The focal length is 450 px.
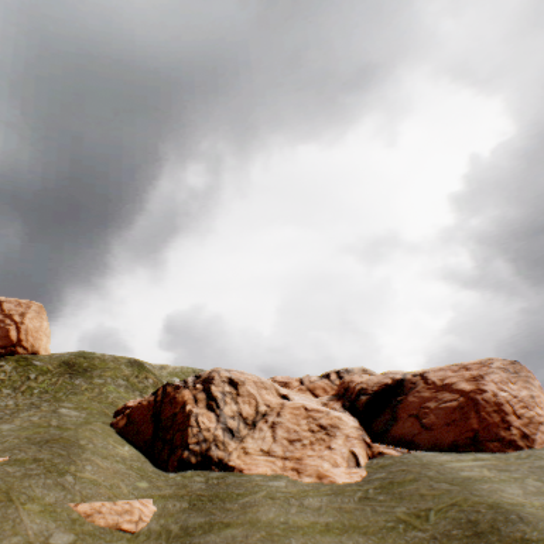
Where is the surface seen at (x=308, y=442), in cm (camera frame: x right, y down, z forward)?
(170, 864, 2214)

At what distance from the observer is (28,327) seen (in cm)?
4923

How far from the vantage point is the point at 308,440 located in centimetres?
2238

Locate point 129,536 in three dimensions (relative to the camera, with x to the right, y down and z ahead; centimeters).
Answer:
(-461, 864, 1327)

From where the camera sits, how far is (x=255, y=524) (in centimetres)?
1310

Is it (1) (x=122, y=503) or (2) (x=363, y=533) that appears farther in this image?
(1) (x=122, y=503)

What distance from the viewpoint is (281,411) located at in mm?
25450

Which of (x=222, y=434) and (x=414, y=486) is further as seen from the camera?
(x=222, y=434)

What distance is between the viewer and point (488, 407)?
22851 millimetres

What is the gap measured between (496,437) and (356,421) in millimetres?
6854

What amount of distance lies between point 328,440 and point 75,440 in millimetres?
12809

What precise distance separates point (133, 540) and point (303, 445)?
10693 mm

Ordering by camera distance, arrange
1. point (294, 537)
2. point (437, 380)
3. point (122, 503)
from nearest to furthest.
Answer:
point (294, 537) < point (122, 503) < point (437, 380)

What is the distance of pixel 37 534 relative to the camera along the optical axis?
39.9ft

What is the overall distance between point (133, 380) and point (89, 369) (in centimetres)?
476

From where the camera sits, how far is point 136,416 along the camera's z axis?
26.6 metres

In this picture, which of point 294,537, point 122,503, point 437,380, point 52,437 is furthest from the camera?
point 437,380

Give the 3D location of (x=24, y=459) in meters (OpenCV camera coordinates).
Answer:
(-10.95, 8.42, 17.81)

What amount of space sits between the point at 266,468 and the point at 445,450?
8515mm

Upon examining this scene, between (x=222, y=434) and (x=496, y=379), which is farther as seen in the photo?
(x=496, y=379)

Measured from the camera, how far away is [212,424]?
2356cm

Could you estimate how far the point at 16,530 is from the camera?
1206 cm

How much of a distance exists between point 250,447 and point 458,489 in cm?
1043
